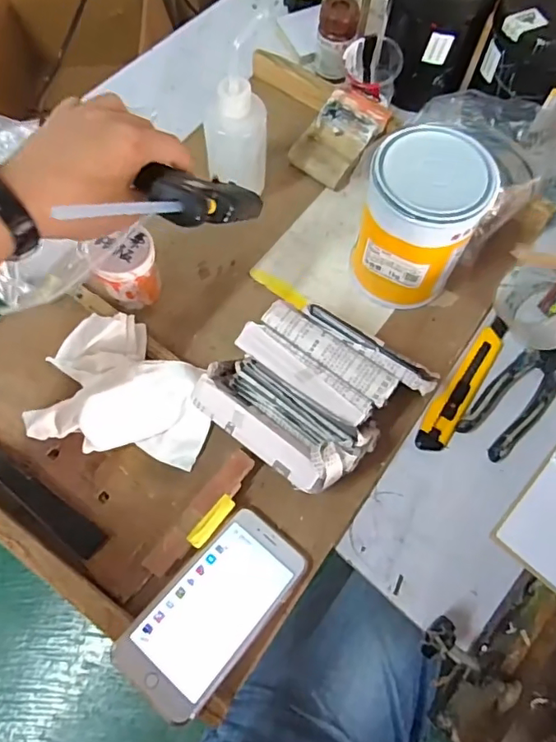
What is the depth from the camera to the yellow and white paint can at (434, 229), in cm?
50.4
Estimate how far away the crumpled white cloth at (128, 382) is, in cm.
49.4
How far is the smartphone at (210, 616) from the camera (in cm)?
43.5
